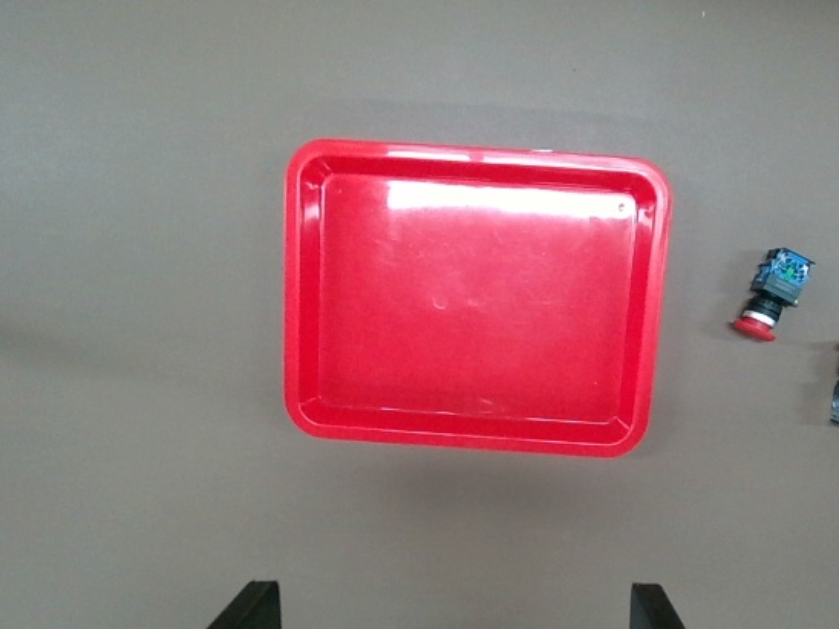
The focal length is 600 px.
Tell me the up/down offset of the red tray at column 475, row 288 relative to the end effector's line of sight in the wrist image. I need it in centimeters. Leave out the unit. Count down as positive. -10.5
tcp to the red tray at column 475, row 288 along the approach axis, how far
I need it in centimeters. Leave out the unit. 39.2
